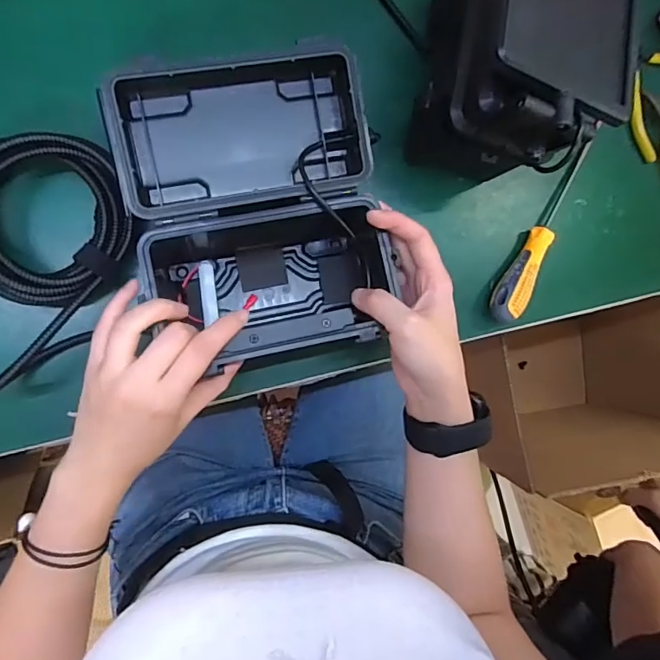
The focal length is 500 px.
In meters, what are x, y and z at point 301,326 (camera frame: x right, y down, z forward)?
(-0.020, -0.002, 0.358)

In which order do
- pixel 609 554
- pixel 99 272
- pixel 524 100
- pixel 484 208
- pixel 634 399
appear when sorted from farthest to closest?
pixel 634 399, pixel 609 554, pixel 484 208, pixel 99 272, pixel 524 100

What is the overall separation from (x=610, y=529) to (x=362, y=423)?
24.26 inches

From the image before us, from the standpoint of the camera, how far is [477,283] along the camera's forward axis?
47.7cm

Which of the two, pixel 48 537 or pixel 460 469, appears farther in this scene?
pixel 460 469

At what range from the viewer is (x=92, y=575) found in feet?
1.198

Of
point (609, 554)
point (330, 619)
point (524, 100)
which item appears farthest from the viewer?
point (609, 554)

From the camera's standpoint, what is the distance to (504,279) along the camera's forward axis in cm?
45.8

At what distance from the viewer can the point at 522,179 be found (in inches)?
18.78

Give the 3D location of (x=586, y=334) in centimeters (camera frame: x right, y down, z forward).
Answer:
(61.1, 1.1, 122.4)

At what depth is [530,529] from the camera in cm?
117.8

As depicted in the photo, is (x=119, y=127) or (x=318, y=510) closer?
(x=119, y=127)

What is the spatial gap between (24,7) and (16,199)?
6.94 inches

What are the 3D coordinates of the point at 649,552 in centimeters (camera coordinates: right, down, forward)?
(35.1, 24.5, 57.4)

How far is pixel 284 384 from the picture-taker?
441 mm

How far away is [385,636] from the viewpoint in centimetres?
26.0

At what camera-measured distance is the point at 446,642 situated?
266mm

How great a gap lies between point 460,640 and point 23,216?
428mm

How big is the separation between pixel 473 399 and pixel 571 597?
38.2 centimetres

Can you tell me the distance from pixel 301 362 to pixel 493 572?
22.5 centimetres

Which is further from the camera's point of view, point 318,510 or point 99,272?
point 318,510

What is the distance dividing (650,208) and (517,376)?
29.49 inches

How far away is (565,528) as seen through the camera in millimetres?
1052
